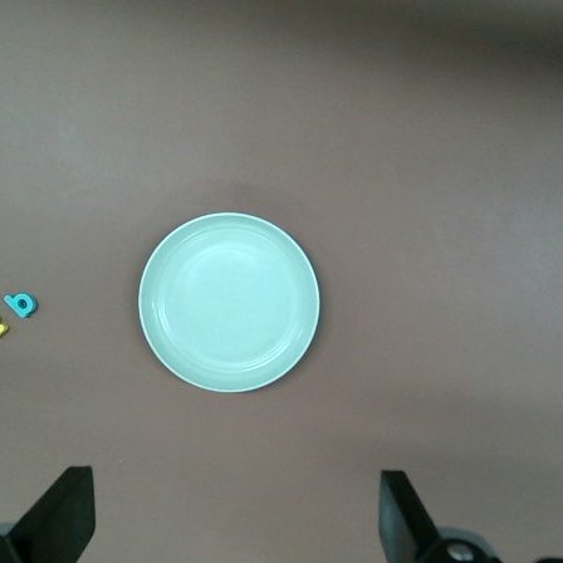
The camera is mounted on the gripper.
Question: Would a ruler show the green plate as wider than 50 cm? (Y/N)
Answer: N

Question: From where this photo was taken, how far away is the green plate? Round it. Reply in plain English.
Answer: From the lens, the green plate is about 55 cm away.

